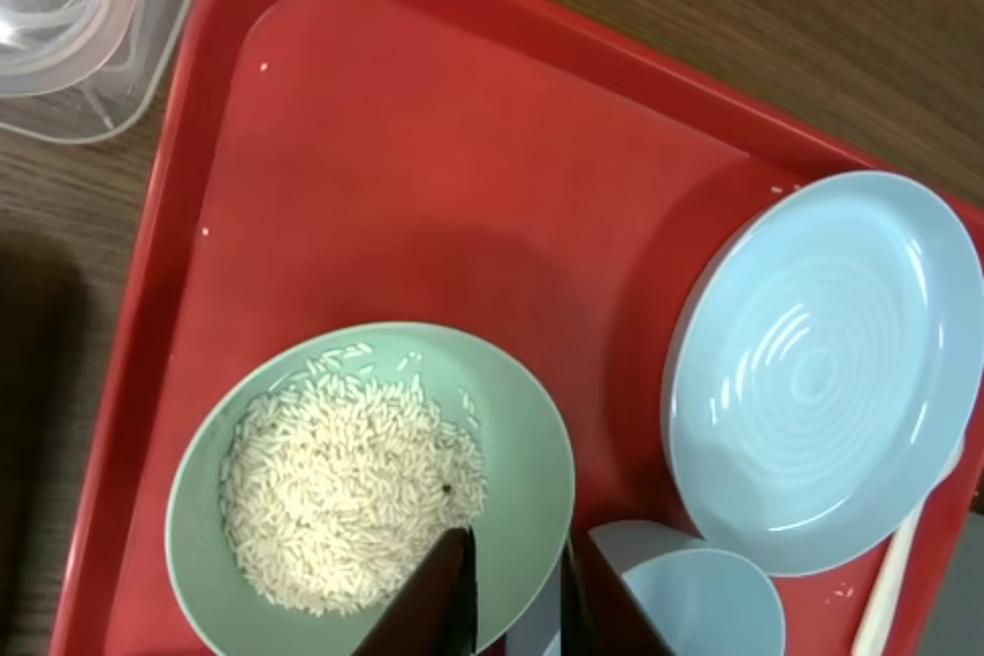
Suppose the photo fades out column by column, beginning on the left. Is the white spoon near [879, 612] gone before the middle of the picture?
no
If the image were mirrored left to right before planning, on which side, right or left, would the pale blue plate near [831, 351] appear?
left
